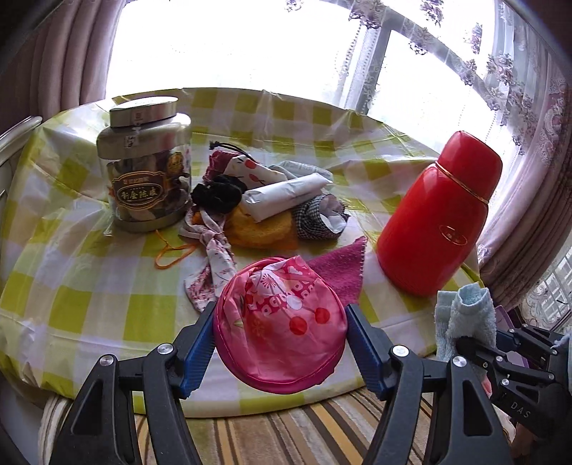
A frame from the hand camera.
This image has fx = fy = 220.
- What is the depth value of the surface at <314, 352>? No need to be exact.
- 93 millimetres
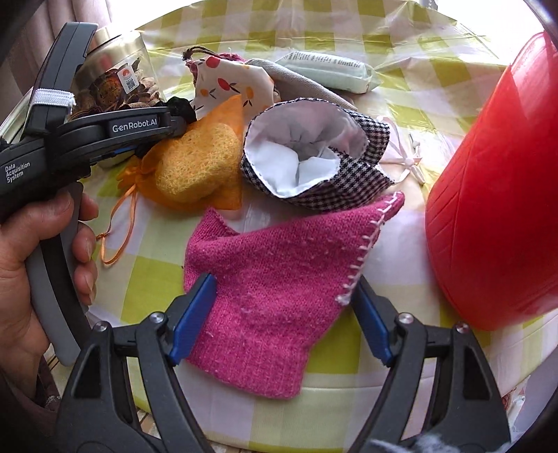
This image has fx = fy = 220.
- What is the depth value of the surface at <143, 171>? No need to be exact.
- 164 millimetres
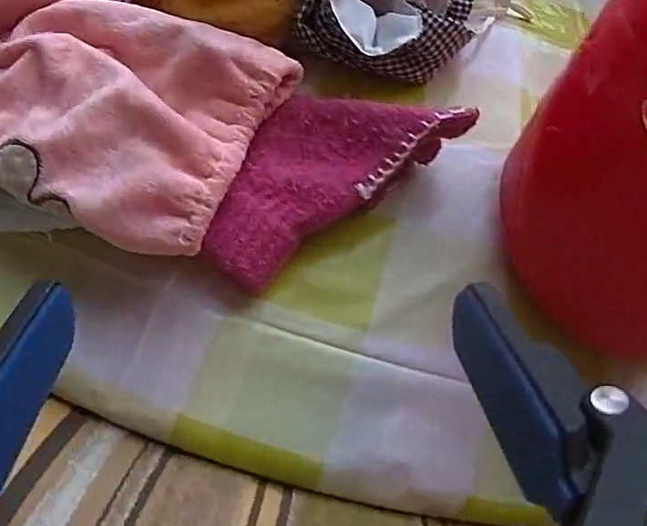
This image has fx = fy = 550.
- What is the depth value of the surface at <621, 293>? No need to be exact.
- 191 millimetres
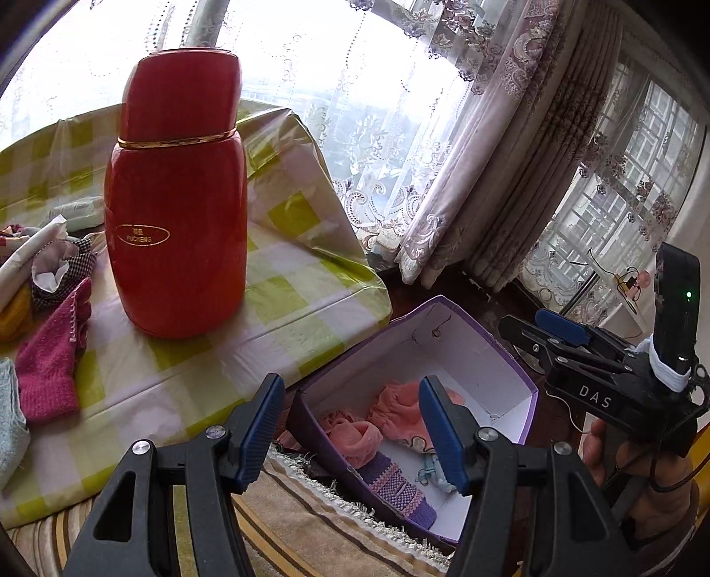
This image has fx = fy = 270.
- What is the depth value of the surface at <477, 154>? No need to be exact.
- 845 millimetres
